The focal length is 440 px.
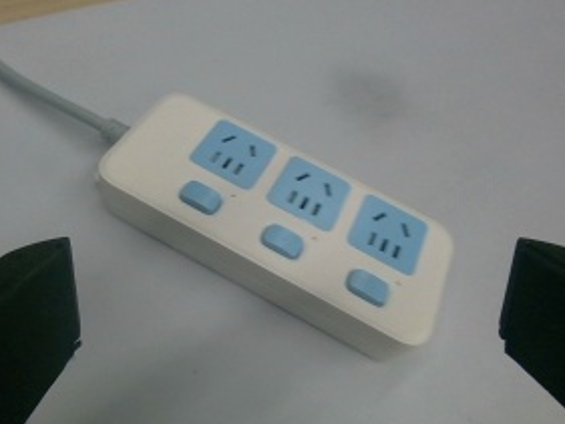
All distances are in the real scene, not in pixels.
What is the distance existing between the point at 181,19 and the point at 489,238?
25.4cm

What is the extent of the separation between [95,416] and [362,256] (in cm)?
13.1

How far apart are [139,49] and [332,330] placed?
0.218m

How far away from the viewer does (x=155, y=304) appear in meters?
0.195

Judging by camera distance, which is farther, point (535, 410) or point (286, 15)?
point (286, 15)

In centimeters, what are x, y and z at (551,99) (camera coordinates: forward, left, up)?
(36.8, -21.5, 9.0)

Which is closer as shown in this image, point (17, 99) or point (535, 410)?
point (535, 410)

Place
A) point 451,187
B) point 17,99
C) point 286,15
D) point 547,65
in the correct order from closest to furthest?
point 17,99, point 451,187, point 286,15, point 547,65

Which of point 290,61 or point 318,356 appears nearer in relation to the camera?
point 318,356

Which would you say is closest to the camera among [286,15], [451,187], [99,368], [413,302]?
[99,368]

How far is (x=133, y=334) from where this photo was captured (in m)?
0.185

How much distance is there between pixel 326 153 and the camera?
0.899ft

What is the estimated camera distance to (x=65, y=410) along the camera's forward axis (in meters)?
0.162

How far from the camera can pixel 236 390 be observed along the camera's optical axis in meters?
0.183

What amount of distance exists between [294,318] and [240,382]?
1.57 inches

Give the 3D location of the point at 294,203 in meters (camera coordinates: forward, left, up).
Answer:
(0.208, -0.005, 0.004)

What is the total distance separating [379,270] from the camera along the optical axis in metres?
0.200

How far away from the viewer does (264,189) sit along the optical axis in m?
0.209

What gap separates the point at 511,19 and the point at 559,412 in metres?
0.358

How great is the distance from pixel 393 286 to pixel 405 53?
0.752ft

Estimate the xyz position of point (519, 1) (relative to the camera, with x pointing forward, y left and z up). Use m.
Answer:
(0.452, -0.233, 0.208)

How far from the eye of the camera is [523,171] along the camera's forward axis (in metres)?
0.310

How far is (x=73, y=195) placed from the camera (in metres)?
0.215
